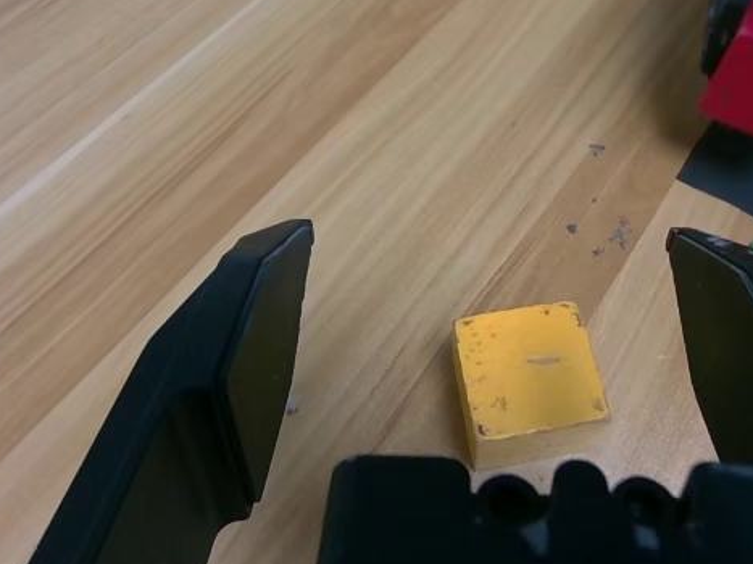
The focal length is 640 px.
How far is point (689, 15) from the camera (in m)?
0.314
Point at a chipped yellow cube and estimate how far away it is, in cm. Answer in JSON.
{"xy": [531, 374], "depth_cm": 18.2}
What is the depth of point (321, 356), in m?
0.223
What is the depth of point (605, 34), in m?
0.307
